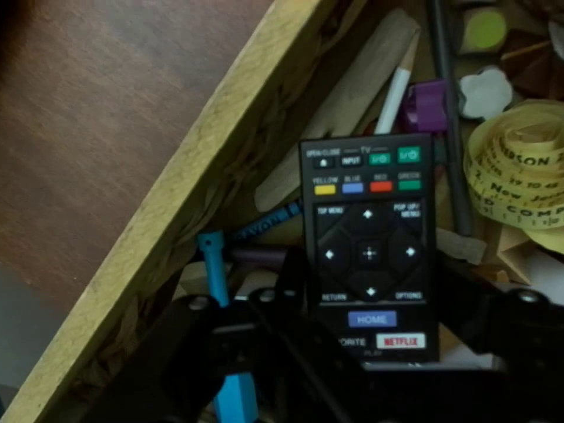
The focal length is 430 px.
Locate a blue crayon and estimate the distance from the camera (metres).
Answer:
(270,221), 0.250 metres

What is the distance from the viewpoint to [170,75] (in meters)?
0.248

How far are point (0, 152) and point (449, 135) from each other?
262 millimetres

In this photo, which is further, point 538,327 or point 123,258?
point 123,258

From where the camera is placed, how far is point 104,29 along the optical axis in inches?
9.60

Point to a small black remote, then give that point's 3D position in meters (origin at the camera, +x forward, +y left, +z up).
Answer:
(369, 241), at (0.153, -0.031, -0.011)

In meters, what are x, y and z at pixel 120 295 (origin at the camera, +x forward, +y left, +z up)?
(0.148, 0.055, -0.029)

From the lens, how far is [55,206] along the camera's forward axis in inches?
10.62

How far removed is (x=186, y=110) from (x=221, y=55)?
0.037 metres

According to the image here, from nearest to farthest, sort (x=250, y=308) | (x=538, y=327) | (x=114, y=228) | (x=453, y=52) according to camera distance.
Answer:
(x=538, y=327), (x=250, y=308), (x=453, y=52), (x=114, y=228)

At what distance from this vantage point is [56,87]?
0.253 metres

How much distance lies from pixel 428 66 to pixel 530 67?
0.049 m

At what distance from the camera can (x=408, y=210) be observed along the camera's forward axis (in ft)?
0.496

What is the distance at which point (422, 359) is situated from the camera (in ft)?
0.503

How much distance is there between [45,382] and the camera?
155mm

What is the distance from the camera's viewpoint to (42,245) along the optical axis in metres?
0.276

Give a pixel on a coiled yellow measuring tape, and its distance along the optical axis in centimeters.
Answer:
(537, 170), 20.0 centimeters

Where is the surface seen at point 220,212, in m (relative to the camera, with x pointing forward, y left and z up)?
(0.258, 0.037, -0.001)

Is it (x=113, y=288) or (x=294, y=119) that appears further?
(x=294, y=119)

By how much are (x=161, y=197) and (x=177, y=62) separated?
5.31 inches
